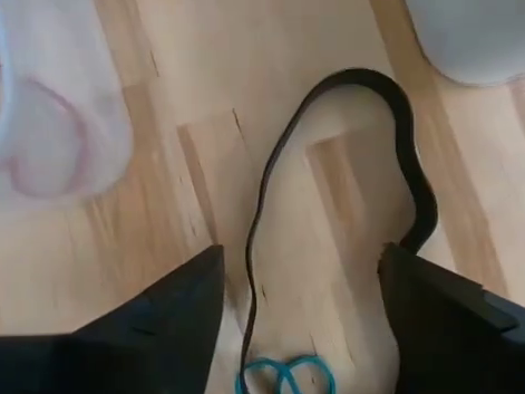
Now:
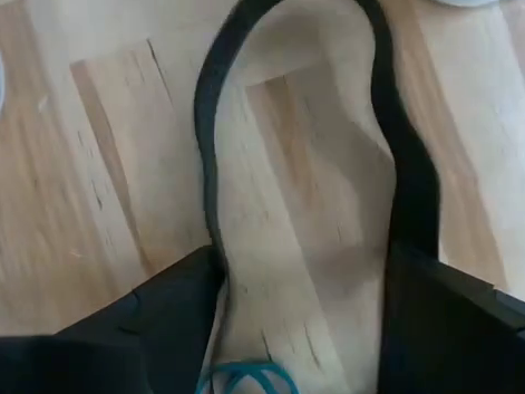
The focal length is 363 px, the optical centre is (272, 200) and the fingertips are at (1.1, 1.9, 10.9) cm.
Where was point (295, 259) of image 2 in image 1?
[338, 274]
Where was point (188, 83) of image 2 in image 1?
[262, 141]
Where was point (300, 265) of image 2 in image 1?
[341, 278]
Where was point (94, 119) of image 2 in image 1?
[191, 168]
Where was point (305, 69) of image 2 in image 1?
[351, 133]
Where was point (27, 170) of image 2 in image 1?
[142, 204]
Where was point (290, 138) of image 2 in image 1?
[336, 183]
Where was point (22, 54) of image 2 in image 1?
[144, 120]
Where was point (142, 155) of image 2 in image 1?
[224, 195]
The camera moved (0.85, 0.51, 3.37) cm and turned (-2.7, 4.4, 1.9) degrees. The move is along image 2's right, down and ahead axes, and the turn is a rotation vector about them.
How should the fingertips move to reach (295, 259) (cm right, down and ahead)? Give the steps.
In image 1: (338, 274)
Lens distortion: small
Corrected for the turn = (338, 274) rotated by (2.7, -4.4, -1.9) degrees = (311, 254)
Parallax in x = 311 - 295 = 16 px
Pixels from centre = 311 - 272 = 39 px
Depth = (focal length * move right - pixels from centre * move ahead) / parallax = (363 * 0.85 - 39 * 3.37) / 16 = (308.55 - 131.43) / 16 = 177.12 / 16 = 11.1 cm
Right of the camera = (x - centre x) * depth / focal length = (295 - 272) * 11.1 / 363 = 0.7 cm
Down from the camera = (y - centre y) * depth / focal length = (259 - 200) * 11.1 / 363 = 1.8 cm
From the fingertips = (right, down, depth) - fingertips = (0.7, 1.8, 11.1) - (1.1, 1.9, 10.9) = (-0.4, -0.1, 0.2) cm
Would the fingertips close on that exact spot? yes
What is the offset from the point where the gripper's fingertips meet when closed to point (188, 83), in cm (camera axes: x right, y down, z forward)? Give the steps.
In image 1: (262, 141)
Lens distortion: small
Corrected for the turn = (262, 141) rotated by (2.7, -4.4, -1.9) degrees = (232, 124)
Parallax in x = 232 - 188 = 44 px
Pixels from centre = 232 - 272 = -40 px
Depth = (focal length * move right - pixels from centre * move ahead) / parallax = (363 * 0.85 - (-40) * 3.37) / 44 = (308.55 - (-134.8)) / 44 = 443.35 / 44 = 10.1 cm
Right of the camera = (x - centre x) * depth / focal length = (188 - 272) * 10.1 / 363 = -2.3 cm
Down from the camera = (y - centre y) * depth / focal length = (83 - 200) * 10.1 / 363 = -3.3 cm
From the fingertips = (right, down, depth) - fingertips = (-2.3, -3.3, 10.1) - (1.1, 1.9, 10.9) = (-3.4, -5.2, -0.8) cm
Would the fingertips close on that exact spot? no
